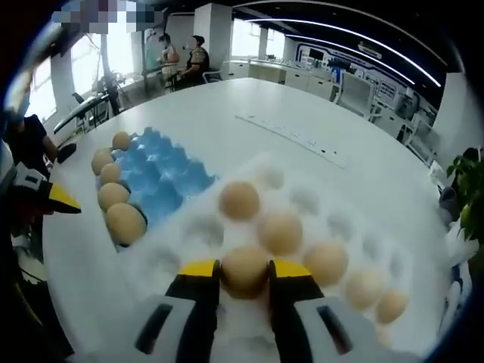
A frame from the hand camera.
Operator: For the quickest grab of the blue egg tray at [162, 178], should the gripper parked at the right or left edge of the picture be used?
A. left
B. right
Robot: A.
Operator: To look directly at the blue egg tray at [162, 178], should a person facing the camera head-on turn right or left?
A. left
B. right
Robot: B.
